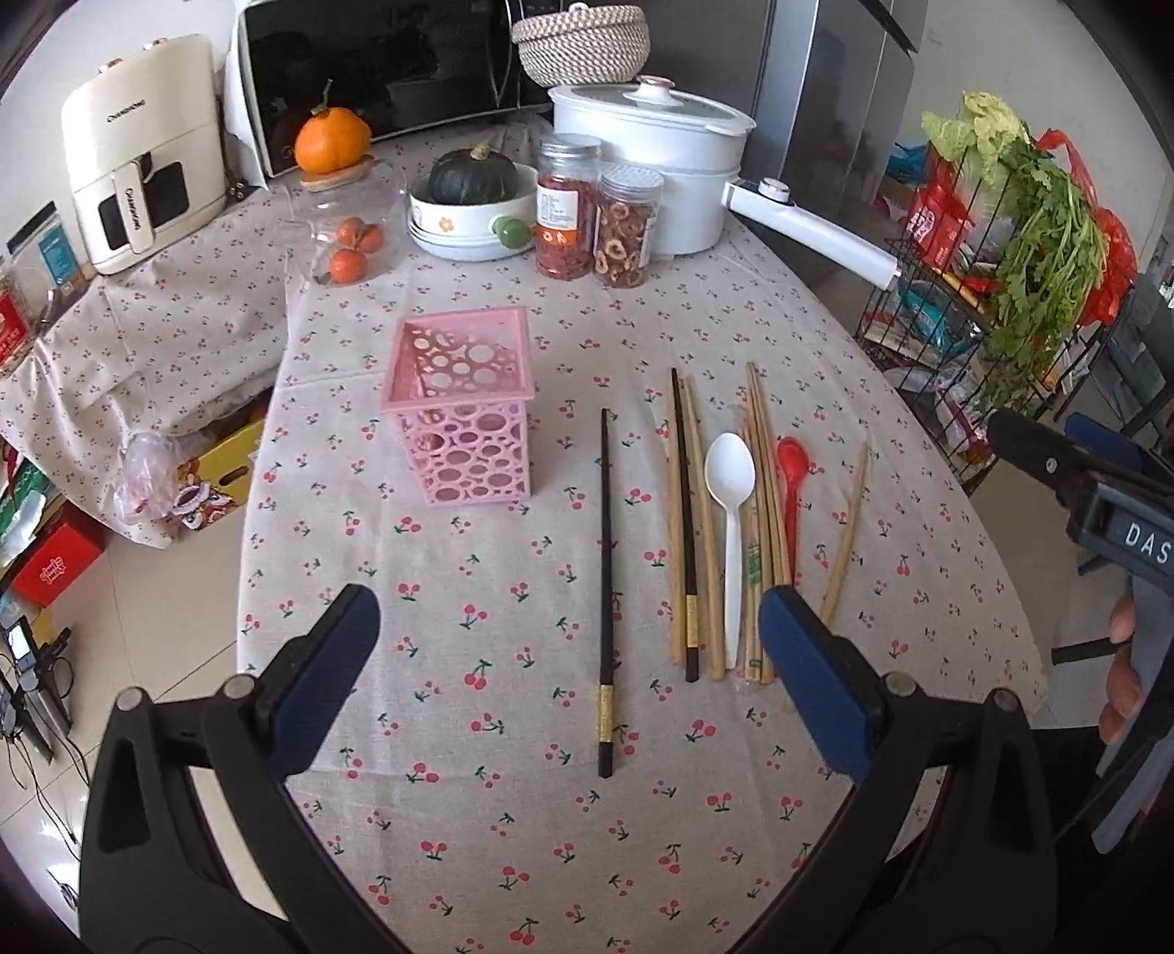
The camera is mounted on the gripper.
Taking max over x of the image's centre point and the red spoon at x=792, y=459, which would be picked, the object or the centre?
the object

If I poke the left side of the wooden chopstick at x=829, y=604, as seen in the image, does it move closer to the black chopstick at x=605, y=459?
no

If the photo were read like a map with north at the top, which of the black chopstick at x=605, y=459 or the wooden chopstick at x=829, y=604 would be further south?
the wooden chopstick

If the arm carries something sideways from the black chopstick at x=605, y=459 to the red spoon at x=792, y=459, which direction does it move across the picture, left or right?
right

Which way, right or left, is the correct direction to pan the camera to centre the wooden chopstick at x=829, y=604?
right

